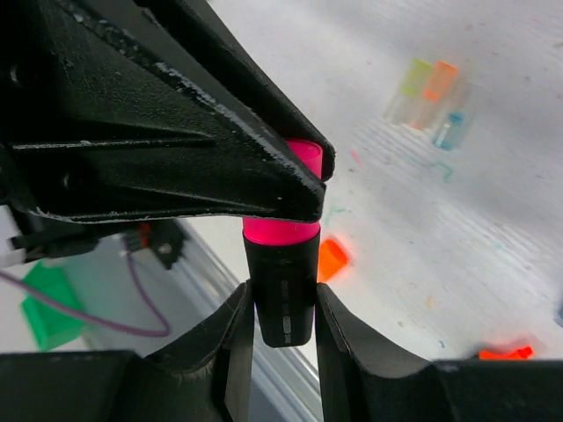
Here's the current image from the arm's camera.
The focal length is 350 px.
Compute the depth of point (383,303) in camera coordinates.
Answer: Maybe 26.9 centimeters.
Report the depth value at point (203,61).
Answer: 9.4 centimeters from the camera.
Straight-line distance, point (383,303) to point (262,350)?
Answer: Around 16.9 centimeters, point to point.
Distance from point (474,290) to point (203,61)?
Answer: Around 21.2 centimeters.
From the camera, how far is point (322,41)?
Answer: 24.4 centimeters, roughly.
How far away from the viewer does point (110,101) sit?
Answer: Roughly 8.4 centimeters.
